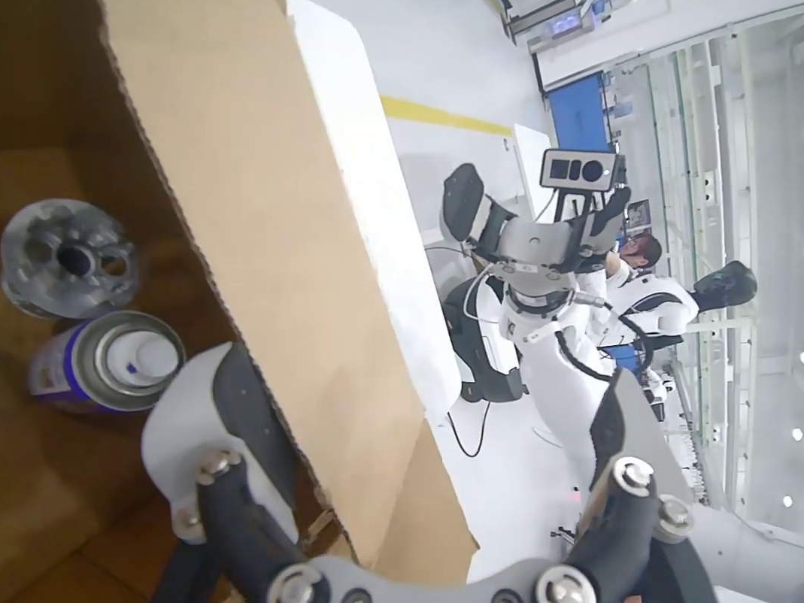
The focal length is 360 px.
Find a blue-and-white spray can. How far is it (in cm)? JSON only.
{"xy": [103, 361], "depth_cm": 13.4}
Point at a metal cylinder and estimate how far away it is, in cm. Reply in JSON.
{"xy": [65, 258], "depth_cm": 15.9}
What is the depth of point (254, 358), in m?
0.104
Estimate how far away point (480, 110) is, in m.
3.122
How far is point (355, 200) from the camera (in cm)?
45.7
